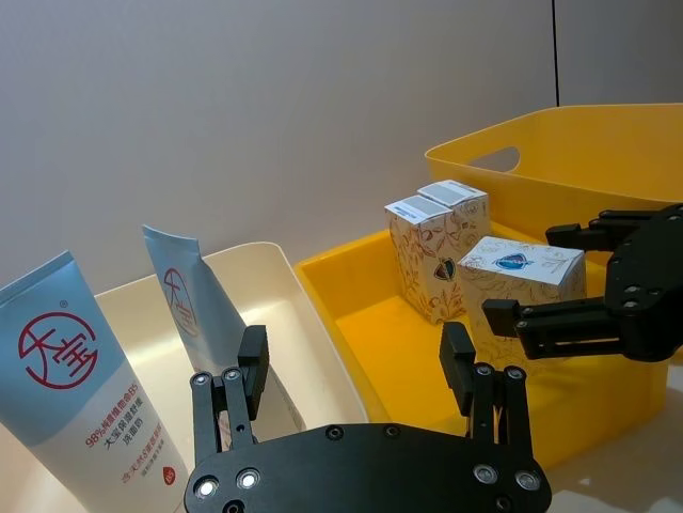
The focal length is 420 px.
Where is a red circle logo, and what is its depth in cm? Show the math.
Pixel: (56, 342)
Edges: (58, 312), (58, 389)
Apparent span = 389 - 312 = 77 px
Actual span ≈ 3.7 cm
Distance from the camera = focal length · actual span / apparent span = 420 · 3.7 / 77 = 20.2 cm
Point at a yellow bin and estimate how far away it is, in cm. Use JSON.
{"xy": [584, 155], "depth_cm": 48.6}
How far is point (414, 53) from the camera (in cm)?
47.6
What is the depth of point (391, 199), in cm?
52.4
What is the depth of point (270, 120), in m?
0.45
